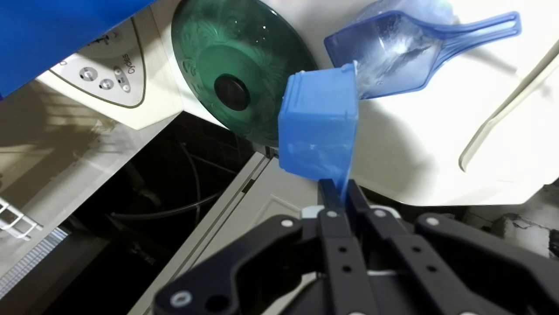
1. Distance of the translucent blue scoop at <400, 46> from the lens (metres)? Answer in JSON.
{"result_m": 0.236}
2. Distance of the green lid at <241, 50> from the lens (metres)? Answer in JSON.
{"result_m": 0.381}
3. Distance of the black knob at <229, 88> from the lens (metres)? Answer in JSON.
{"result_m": 0.417}
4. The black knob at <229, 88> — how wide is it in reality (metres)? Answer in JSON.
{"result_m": 0.052}
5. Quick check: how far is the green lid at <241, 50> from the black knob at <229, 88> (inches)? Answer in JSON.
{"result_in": 2.1}
